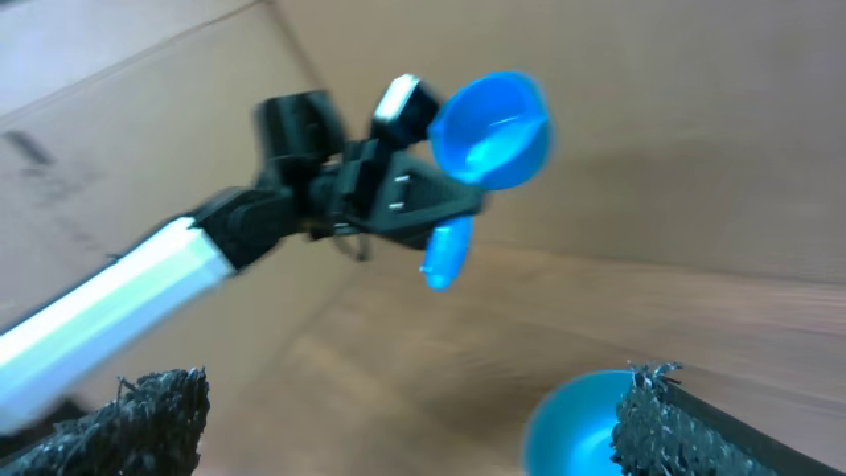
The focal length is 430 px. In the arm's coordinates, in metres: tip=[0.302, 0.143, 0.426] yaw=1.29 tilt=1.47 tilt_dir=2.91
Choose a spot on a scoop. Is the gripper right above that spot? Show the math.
Scoop: at (489, 126)
Going straight down, the gripper lands: below the picture
Gap right in the picture ≈ 0.037 m
Gap up in the picture ≈ 0.276 m
Picture right, in the arm's axes = (cos(yaw), sin(yaw)) = (cos(1.29), sin(1.29)) = (0.277, 0.961)
Picture up, in the arm's axes = (-sin(yaw), cos(yaw)) = (-0.961, 0.277)
Move = gap right × picture right + gap up × picture up = 0.037 × (0.277, 0.961) + 0.276 × (-0.961, 0.277) = (-0.255, 0.112) m
Goal = tip + move = (0.302, 0.143) + (-0.255, 0.112) = (0.047, 0.255) m
Length of the move = √((-0.255)² + 0.112²) = 0.279 m
Lined up (within 0.02 m)? 0.279 ≥ 0.02, so no
